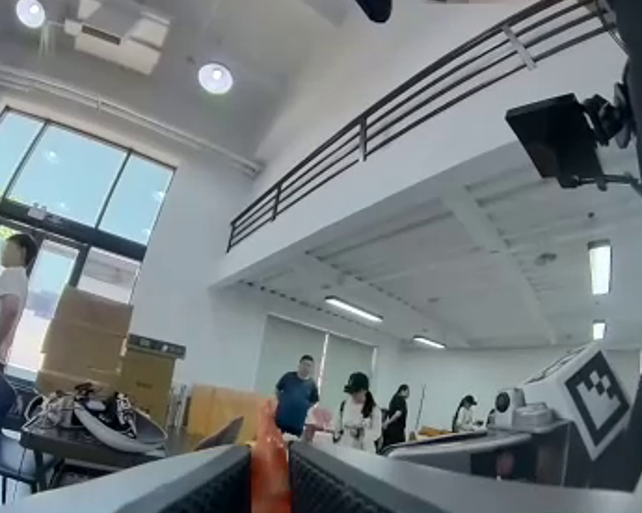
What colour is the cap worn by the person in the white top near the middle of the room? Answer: The cap is black.
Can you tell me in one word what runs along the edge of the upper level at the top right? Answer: Railing
What depth would a depth sensor at the camera report for the spot at x=270, y=502? Answer: 0.3 feet
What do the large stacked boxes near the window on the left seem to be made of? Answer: They seem to be made of cardboard.
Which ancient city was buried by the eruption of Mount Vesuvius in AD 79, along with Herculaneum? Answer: Pompeii was buried by the eruption of Mount Vesuvius in AD 79.
